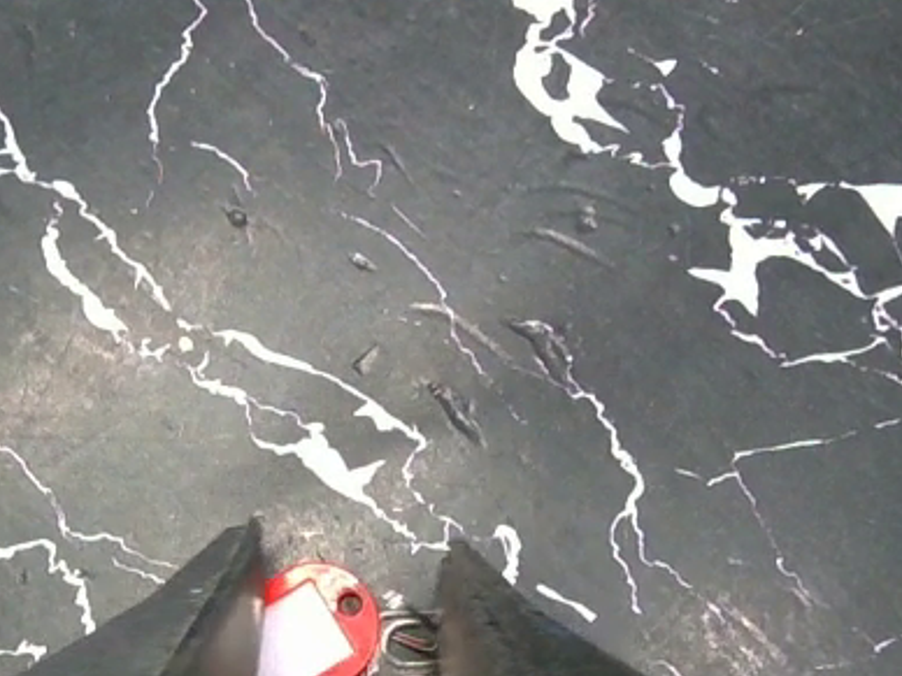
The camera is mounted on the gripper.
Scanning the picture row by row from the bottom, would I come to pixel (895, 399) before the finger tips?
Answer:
no
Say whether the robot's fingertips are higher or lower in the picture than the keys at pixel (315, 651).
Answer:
higher
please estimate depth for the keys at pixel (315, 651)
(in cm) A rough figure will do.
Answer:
15
